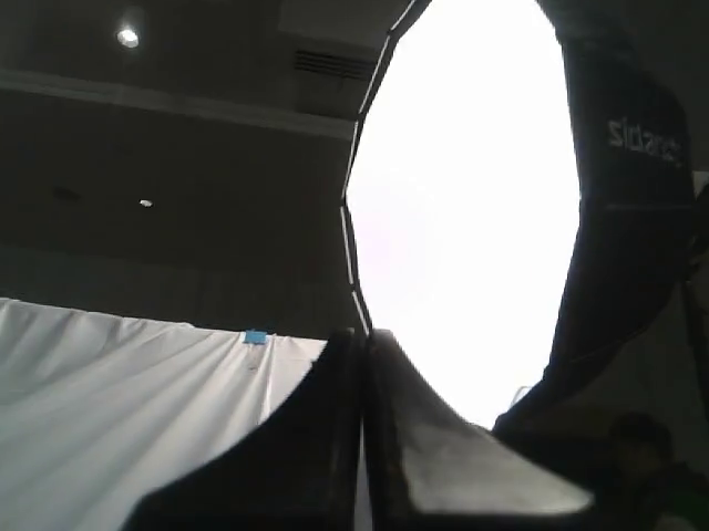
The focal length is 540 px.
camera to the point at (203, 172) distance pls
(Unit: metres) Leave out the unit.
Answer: 4.26
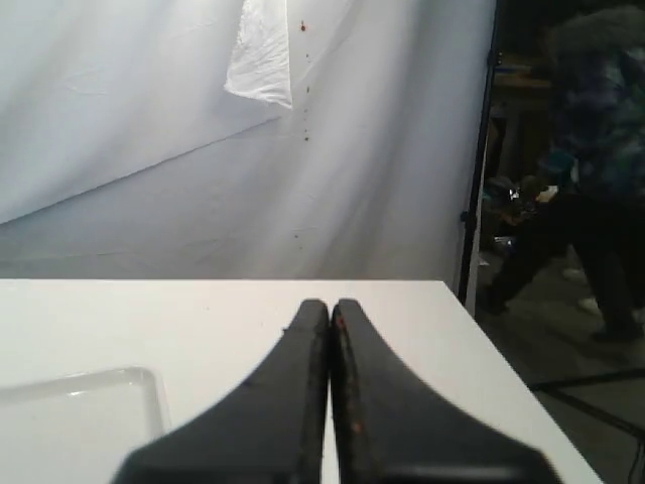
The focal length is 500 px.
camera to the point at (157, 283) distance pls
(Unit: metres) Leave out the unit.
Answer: 0.69
